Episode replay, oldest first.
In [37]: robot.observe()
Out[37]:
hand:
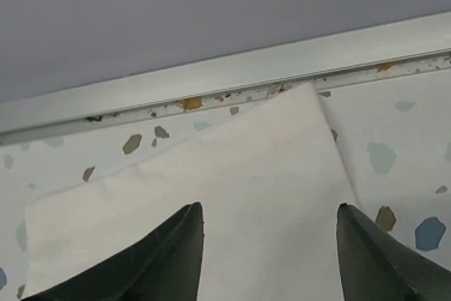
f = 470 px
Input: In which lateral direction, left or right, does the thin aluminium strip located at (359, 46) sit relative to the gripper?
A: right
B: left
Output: A
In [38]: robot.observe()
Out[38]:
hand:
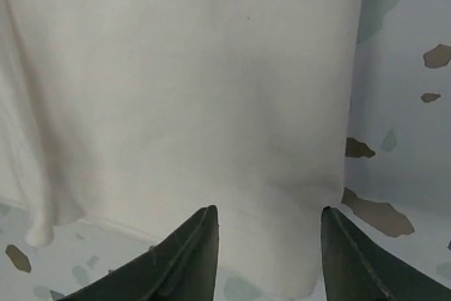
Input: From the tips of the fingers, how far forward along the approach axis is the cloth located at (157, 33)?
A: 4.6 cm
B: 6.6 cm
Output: A
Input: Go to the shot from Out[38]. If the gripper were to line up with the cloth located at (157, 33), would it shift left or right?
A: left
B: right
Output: A
